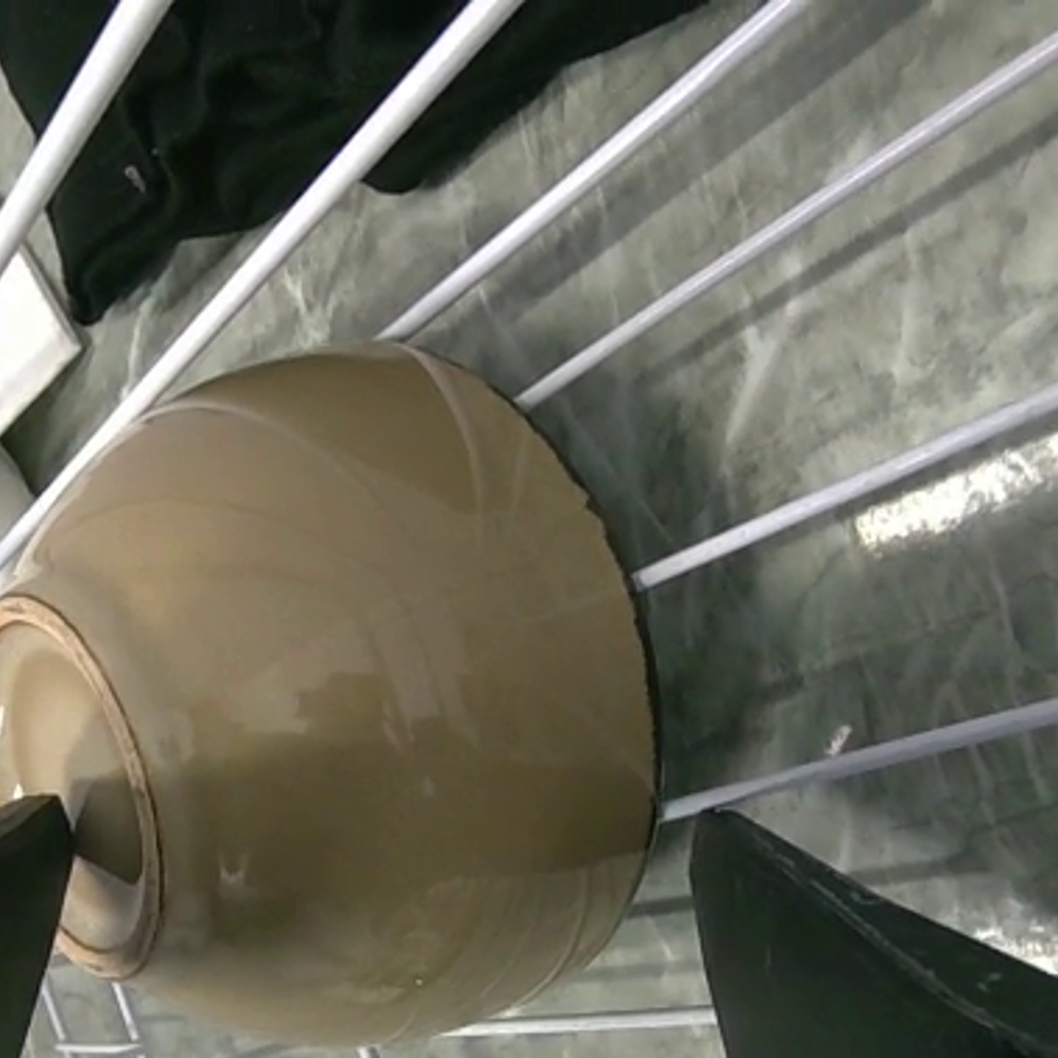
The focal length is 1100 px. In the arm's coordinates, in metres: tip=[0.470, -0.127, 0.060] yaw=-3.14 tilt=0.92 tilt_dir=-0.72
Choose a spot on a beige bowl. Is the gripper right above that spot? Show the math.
Beige bowl: pixel (316, 635)
Where the gripper would land: (385, 806)
Offset right in the image ≈ 0.001 m
Offset up in the image ≈ 0.027 m
Image right, in the arm's axes = (cos(yaw), sin(yaw)) = (cos(-3.14), sin(-3.14)) = (-1.000, -0.002)
Image up, in the arm's axes = (-sin(yaw), cos(yaw)) = (0.002, -1.000)
Move = offset right * image right + offset up * image up = 0.001 * (-1.000, -0.002) + 0.027 * (0.002, -1.000) = (-0.001, -0.027) m
Target = tip + move = (0.470, -0.127) + (-0.001, -0.027) = (0.469, -0.154) m
Distance to move = sqrt((-0.001)^2 + (-0.027)^2) = 0.027 m
Lined up (within 0.02 m)? 0.027 >= 0.02, so no
